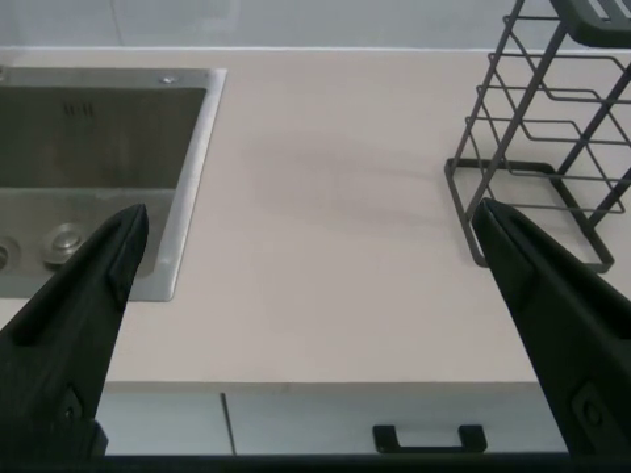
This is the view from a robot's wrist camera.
what depth is the bench at <310, 171> at
[centimetres] Roughly is fine. 47 centimeters
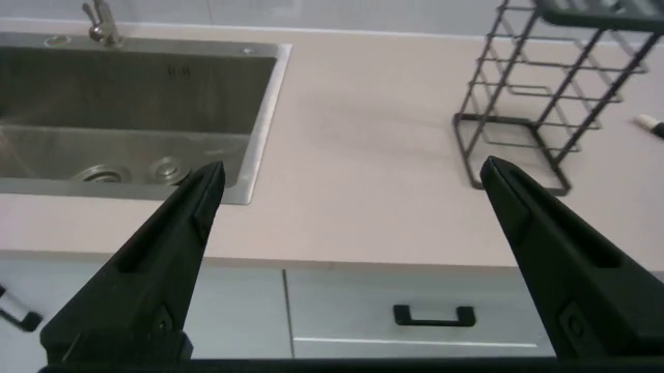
what depth is the drawer handle at <434, 315> at
[centimetres] Roughly is fine. 44 centimeters
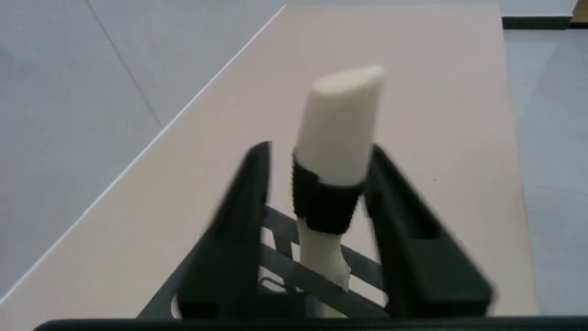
what depth is the spot at pixel <77, 291> at
[centimetres] Roughly is fine. 39 centimeters
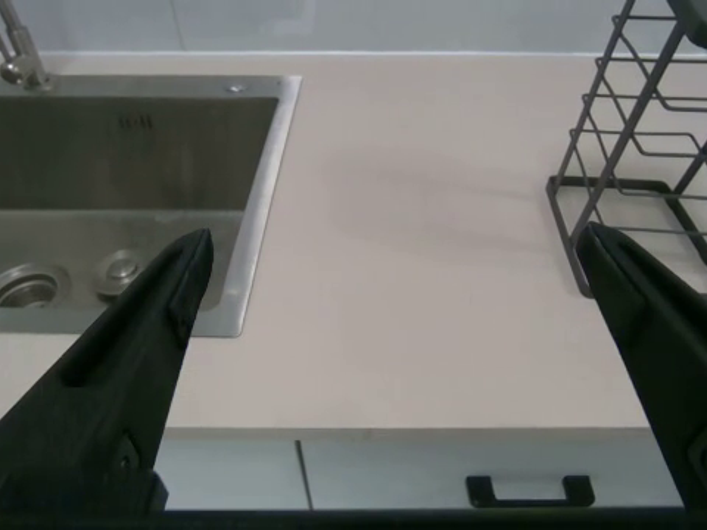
what depth is the sink at <268, 175> at
[centimetres] Roughly is fine. 48 centimeters
